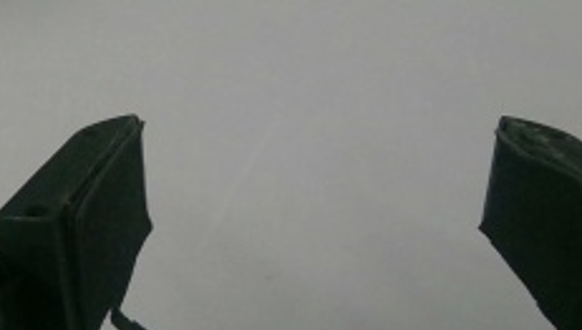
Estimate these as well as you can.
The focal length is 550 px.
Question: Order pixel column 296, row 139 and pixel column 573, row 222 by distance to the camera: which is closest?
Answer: Pixel column 573, row 222.

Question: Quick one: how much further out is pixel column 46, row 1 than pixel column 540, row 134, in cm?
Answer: About 22.4 centimeters.

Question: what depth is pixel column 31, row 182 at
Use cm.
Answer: About 7.6 centimeters.

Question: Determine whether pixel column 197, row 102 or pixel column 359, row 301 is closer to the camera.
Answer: Pixel column 359, row 301.

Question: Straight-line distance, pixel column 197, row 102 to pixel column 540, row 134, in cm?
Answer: About 17.2 centimeters.

